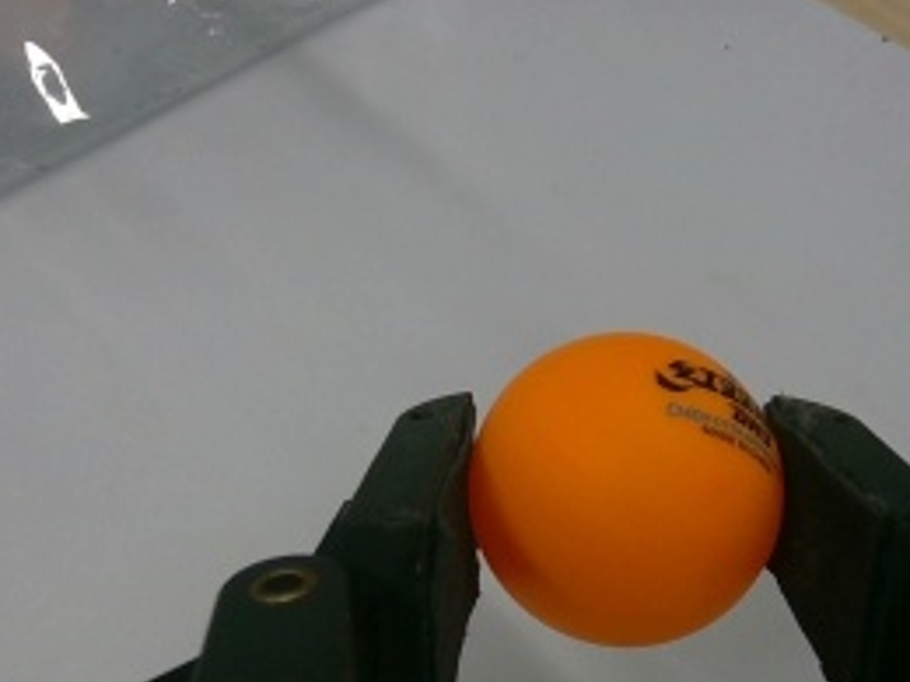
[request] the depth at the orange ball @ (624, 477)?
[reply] About 75 mm.
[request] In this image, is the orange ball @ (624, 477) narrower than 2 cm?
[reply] no
